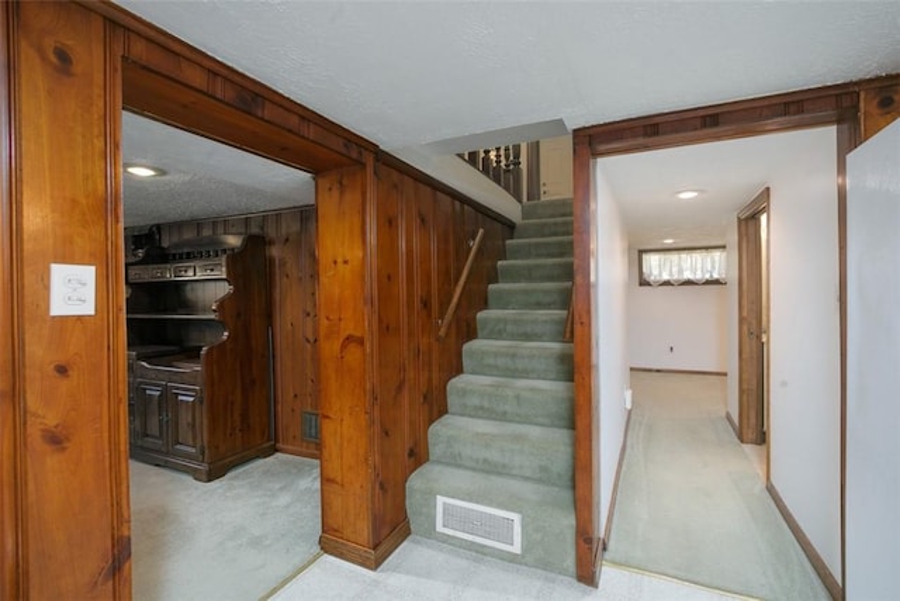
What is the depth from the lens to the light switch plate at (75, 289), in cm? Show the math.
Edge pixels: (72, 264), (72, 316)
Physical span across the view ≈ 12.3 cm
Span in pixels = 316 - 264 = 52 px
Focal length ≈ 410 px
Depth = focal length · physical span / span in pixels = 410 · 12.3 / 52 = 97.0 cm
